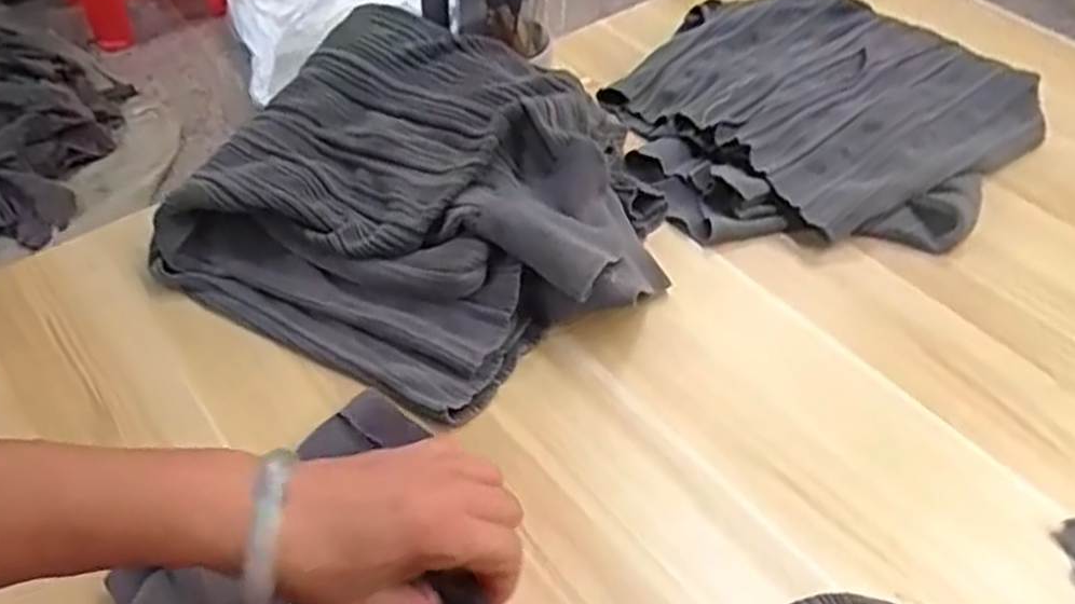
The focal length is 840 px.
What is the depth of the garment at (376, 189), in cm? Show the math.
Edge pixels: (273, 100), (659, 295)
Real span: about 29.7 cm
Span in the image = sqrt((659 - 273)^2 + (295 - 100)^2) = 432 px
Depth = focal length * real span / span in the image = 840 * 29.7 / 432 = 57.8 cm
